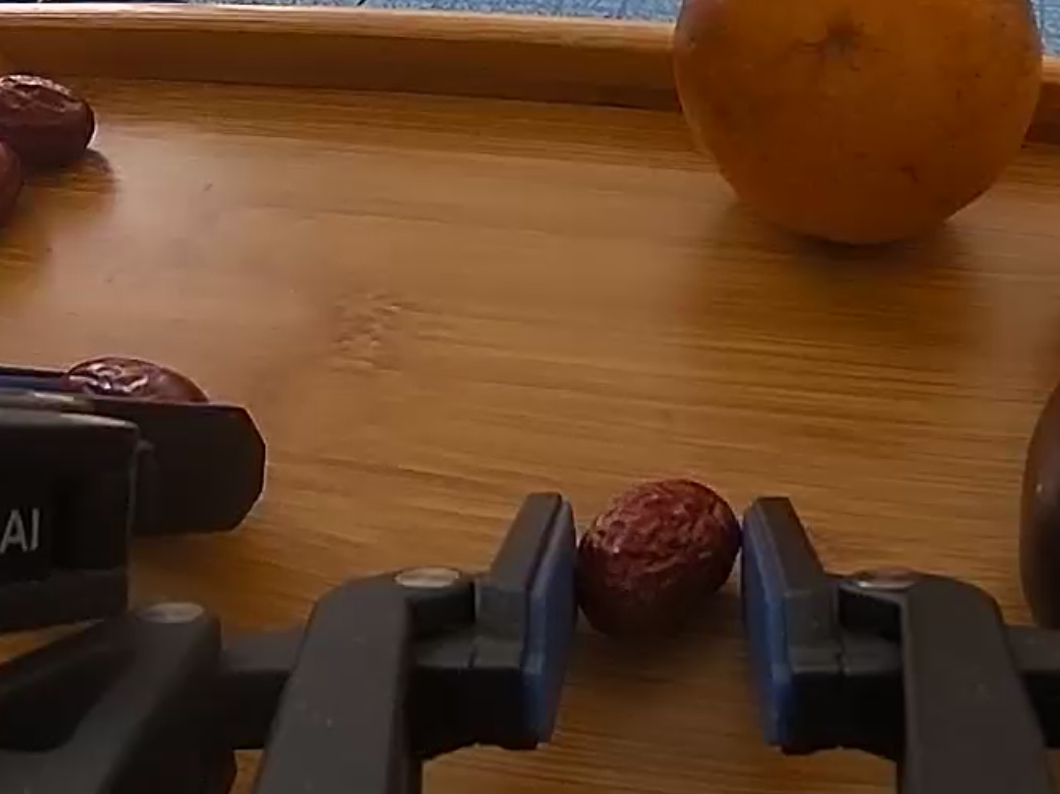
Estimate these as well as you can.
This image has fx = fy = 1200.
Let's figure out how wide the date is. Roughly is fine.
1 inch

i need the depth for the date
Options: 6 inches | 3 inches
6 inches

